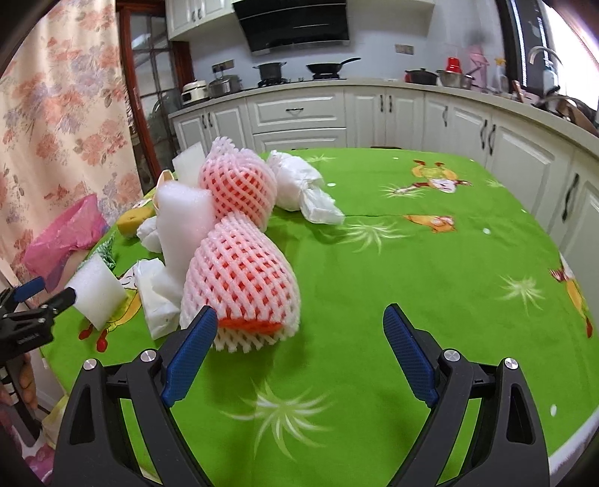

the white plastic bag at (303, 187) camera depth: 0.268 meters.
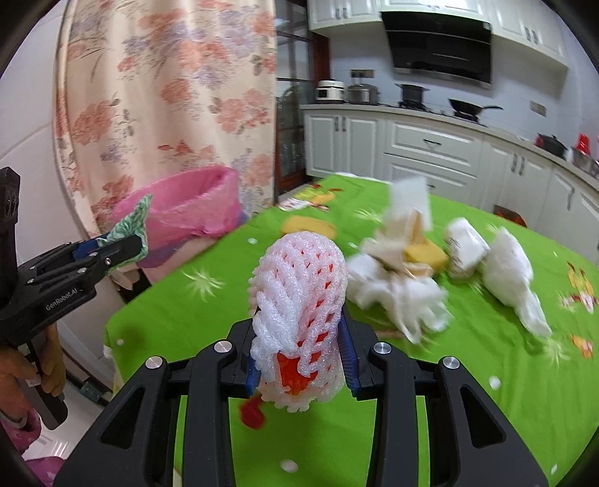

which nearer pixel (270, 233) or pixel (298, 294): Pixel (298, 294).
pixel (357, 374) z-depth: 0.068 meters.
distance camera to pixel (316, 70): 1.877 meters.
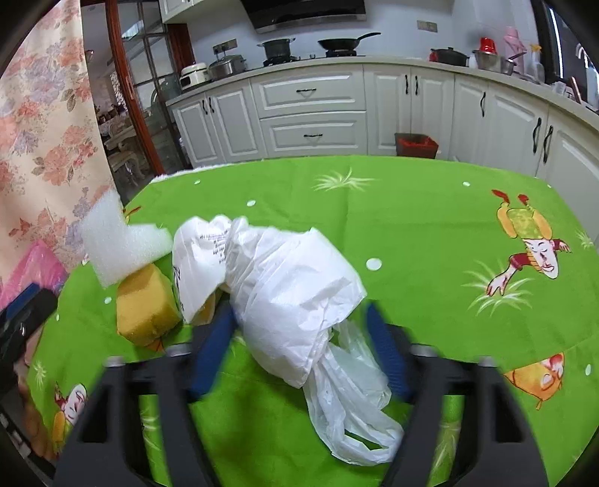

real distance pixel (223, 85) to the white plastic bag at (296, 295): 1.740 meters.
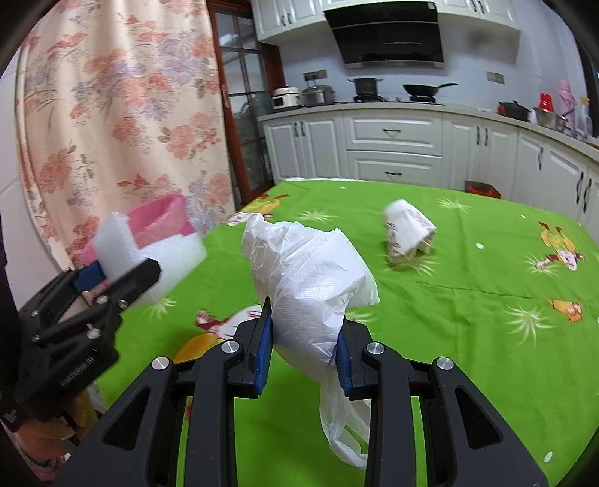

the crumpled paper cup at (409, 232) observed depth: 0.243 meters.
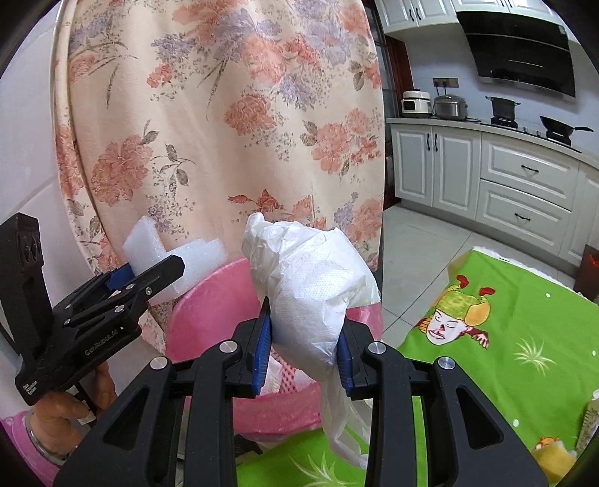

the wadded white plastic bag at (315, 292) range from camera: 0.100 meters.
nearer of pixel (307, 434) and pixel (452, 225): Pixel (307, 434).
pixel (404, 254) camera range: 1.378 meters.
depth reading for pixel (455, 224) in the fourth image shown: 0.301 meters.
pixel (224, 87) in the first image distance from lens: 1.588 meters.
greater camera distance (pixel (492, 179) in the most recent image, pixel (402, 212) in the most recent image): Pixel (402, 212) in the most recent image.
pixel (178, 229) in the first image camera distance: 0.173 meters.
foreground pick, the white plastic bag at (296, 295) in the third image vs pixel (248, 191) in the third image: The white plastic bag at (296, 295) in the third image.
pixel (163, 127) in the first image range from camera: 1.767 meters.
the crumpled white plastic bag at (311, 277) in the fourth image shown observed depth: 0.102 meters.
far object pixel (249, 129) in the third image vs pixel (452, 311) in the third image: Pixel (249, 129) in the third image.
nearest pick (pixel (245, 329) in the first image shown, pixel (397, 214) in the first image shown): Pixel (245, 329) in the first image shown.
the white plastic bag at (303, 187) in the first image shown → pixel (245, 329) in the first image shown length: 0.182 meters.
